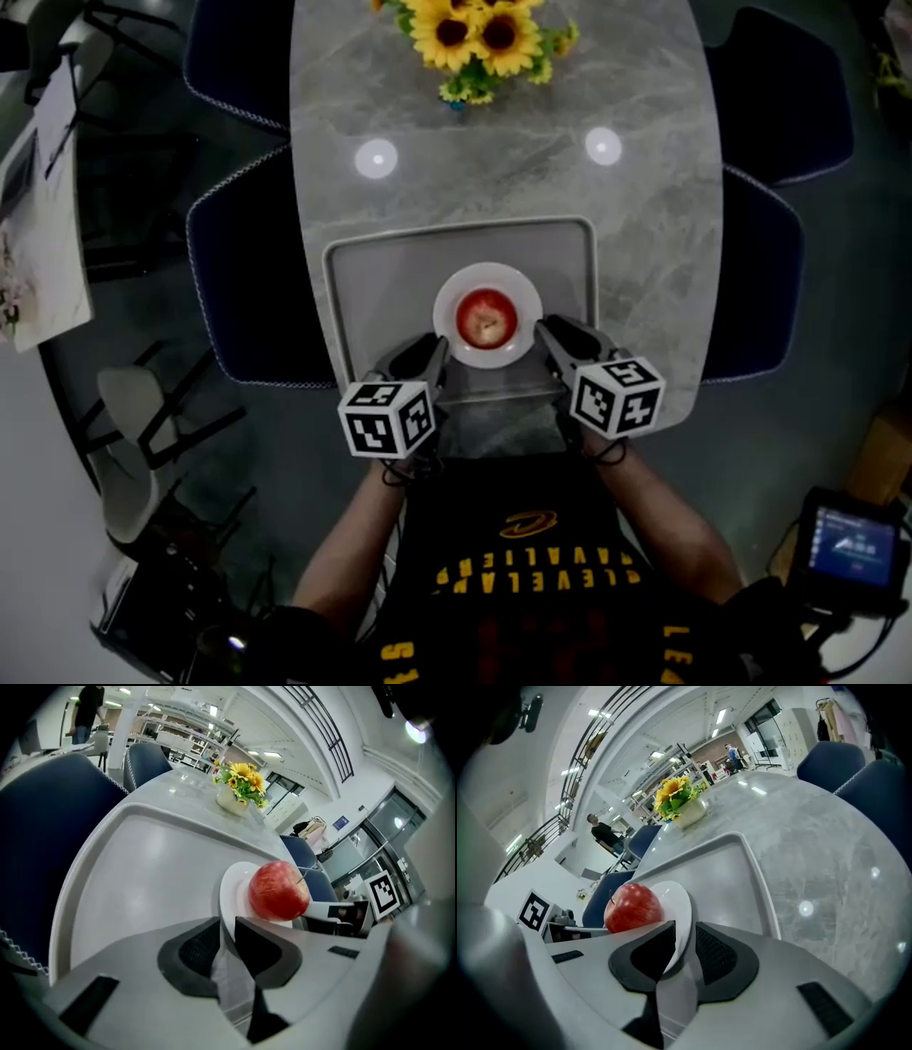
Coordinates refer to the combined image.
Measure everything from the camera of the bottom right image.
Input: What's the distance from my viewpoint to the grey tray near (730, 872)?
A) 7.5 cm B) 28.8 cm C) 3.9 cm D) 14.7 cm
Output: D
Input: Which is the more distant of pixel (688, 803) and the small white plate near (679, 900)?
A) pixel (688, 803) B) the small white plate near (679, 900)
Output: A
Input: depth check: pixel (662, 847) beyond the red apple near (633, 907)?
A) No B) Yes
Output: B
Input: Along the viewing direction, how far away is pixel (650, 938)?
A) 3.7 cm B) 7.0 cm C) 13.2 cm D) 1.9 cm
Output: B
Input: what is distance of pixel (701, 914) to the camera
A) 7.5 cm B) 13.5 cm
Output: B
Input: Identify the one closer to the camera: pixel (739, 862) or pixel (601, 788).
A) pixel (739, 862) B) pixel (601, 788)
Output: A
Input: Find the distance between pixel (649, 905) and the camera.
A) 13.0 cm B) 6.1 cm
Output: A
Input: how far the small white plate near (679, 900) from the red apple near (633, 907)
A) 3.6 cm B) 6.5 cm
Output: B
